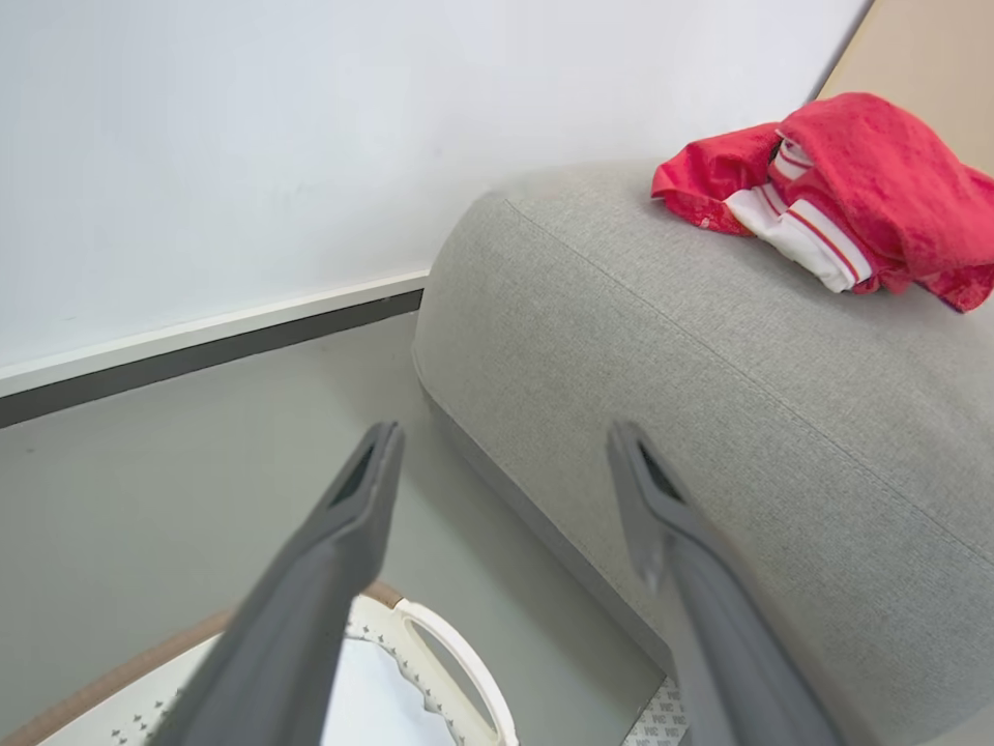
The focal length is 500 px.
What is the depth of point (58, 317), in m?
0.482
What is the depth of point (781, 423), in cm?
33.0
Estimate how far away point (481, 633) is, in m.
0.501
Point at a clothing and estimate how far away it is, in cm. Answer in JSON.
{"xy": [839, 182], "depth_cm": 34.7}
